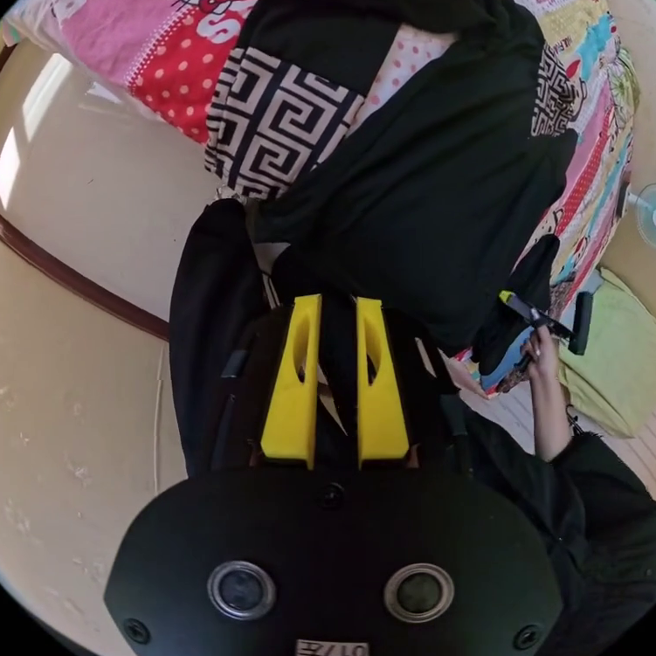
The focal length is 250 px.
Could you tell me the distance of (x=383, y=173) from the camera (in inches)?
8.46

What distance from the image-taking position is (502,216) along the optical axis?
12.29 inches

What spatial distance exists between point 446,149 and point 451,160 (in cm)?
1.6

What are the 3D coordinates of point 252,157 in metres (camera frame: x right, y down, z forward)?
(-0.071, -0.152, 0.185)

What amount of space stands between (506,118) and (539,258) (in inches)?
14.76

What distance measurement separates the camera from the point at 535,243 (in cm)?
43.6

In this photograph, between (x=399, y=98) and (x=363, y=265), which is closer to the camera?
(x=399, y=98)

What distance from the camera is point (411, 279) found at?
31.8 centimetres

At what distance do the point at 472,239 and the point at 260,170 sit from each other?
0.298 metres

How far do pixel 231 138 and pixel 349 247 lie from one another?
17.6 centimetres

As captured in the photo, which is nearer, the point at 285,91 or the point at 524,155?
the point at 285,91

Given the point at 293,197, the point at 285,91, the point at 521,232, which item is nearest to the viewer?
the point at 285,91

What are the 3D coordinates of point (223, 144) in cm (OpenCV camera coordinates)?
(-9.9, -16.3, 17.4)

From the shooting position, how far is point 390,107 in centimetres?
17.2

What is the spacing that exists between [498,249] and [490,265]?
0.033 meters

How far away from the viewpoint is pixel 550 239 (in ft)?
1.414

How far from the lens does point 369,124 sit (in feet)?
0.585

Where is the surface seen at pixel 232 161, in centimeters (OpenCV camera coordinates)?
(-9.2, -15.3, 18.8)

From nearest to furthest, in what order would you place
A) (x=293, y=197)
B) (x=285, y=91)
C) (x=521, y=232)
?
(x=285, y=91) < (x=293, y=197) < (x=521, y=232)

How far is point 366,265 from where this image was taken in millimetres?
304

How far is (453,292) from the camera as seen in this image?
34.1cm

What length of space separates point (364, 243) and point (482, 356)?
50.9cm
